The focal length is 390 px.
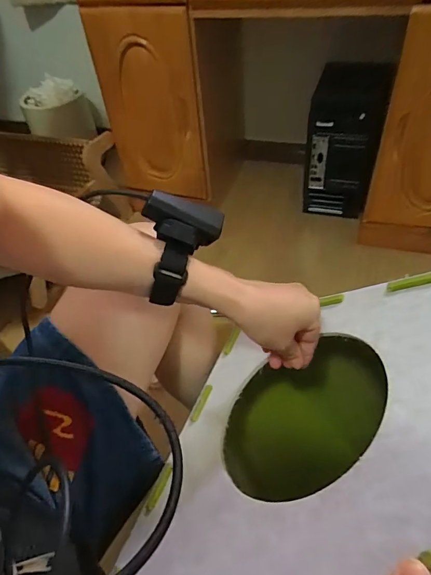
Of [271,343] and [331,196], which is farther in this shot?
[331,196]

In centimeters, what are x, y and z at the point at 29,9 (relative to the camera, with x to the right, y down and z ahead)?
(-61.9, -92.4, 130.6)

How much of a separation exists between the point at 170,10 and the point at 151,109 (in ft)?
0.780

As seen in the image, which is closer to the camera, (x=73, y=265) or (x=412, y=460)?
(x=412, y=460)

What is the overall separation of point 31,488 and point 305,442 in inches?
14.01

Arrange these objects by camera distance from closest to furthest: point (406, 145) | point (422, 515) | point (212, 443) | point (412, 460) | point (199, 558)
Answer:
1. point (422, 515)
2. point (412, 460)
3. point (199, 558)
4. point (212, 443)
5. point (406, 145)

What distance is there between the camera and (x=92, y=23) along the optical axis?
36.00 inches

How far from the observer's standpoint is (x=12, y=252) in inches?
11.71

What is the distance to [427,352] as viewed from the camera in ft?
1.057

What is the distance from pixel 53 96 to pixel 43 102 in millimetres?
48

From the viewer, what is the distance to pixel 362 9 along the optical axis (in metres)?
0.758

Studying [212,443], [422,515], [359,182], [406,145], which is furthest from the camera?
[359,182]

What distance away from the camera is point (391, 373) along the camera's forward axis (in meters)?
0.327

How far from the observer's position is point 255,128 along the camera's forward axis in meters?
1.521

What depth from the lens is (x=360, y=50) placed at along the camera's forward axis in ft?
3.649

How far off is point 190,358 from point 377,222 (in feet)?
2.522

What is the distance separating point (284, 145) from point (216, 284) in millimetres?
1170

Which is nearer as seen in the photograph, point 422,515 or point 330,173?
point 422,515

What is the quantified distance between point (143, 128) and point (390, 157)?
2.089 feet

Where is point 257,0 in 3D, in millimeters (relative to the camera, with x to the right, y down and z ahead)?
(84, -573, 786)

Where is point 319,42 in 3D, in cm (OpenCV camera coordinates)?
(29.2, -68.8, 110.5)

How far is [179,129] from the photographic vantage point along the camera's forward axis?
3.405 ft

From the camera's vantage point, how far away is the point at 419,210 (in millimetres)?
980
